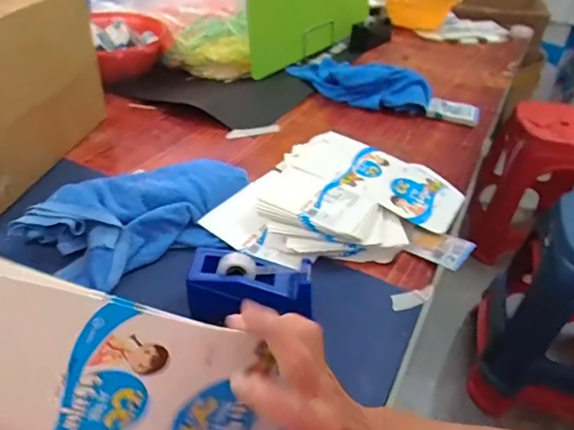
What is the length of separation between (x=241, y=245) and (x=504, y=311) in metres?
0.825

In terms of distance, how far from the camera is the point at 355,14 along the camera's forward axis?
1.504 metres

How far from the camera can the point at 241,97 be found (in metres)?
1.203

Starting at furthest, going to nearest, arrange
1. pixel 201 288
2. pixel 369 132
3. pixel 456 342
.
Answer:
pixel 456 342
pixel 369 132
pixel 201 288

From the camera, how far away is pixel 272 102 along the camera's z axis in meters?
1.190

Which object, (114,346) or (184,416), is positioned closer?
(114,346)

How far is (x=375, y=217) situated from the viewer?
0.683 m

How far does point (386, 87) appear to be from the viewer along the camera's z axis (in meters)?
1.046

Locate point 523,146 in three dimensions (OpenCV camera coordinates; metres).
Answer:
(0.803, -0.232, 1.572)

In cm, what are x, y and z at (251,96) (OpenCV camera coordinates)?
(-9.3, -30.7, 119.4)

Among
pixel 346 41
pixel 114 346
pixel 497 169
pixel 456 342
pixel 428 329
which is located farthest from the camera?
pixel 497 169

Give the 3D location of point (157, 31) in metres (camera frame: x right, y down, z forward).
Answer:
(-0.344, -0.486, 1.227)

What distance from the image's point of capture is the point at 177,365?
0.299m

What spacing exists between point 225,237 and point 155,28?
2.630 ft

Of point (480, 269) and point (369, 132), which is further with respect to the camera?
point (480, 269)

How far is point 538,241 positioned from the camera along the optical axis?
1.055 m

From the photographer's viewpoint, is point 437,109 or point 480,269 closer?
point 437,109

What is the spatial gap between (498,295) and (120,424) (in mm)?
1095

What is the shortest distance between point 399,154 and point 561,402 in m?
0.667

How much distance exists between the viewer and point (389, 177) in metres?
0.768

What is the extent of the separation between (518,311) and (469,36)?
1124 millimetres

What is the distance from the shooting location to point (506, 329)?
1.190 m

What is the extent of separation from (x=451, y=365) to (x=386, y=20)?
3.546 feet
